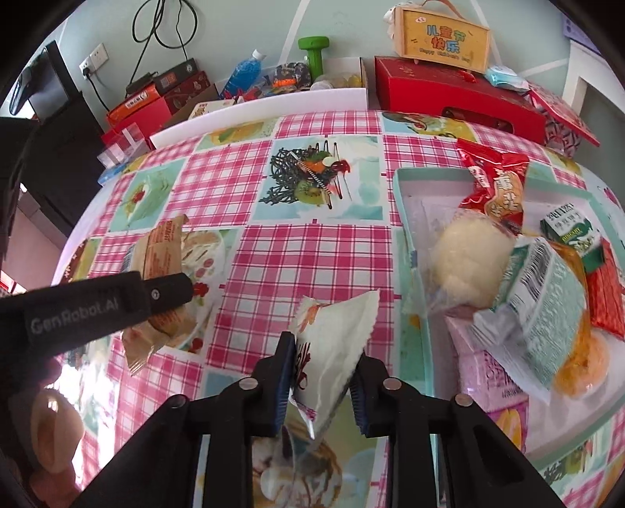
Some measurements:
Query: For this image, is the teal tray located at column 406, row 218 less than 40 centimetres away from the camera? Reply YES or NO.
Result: YES.
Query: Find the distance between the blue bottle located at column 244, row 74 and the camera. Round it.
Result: 40 centimetres.
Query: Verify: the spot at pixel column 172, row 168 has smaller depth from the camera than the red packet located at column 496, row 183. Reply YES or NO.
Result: NO.
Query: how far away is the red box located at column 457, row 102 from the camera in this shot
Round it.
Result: 27 centimetres.
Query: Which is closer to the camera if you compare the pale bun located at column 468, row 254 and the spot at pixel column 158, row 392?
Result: The pale bun located at column 468, row 254.
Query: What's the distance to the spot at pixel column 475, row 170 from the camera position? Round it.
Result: 13 centimetres.
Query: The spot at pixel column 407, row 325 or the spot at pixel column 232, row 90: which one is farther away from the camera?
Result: The spot at pixel column 232, row 90.
